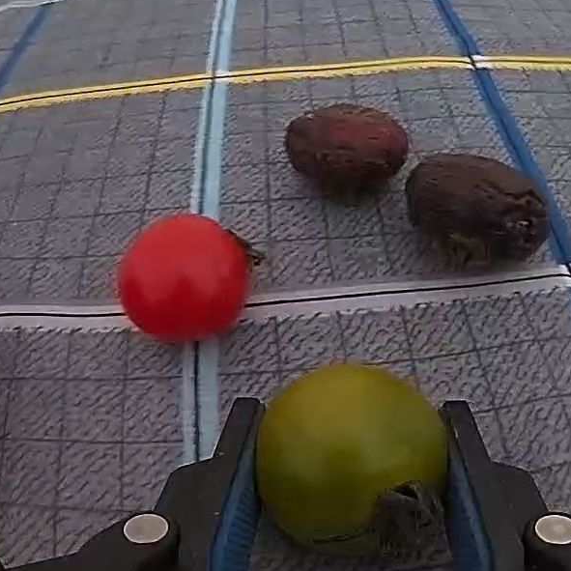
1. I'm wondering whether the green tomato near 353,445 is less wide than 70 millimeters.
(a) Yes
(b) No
a
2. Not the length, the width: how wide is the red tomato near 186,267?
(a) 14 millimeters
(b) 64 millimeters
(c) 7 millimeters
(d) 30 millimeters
d
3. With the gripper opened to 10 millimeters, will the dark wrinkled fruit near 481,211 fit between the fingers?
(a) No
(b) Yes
a
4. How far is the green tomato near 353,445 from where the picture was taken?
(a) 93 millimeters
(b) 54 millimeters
a
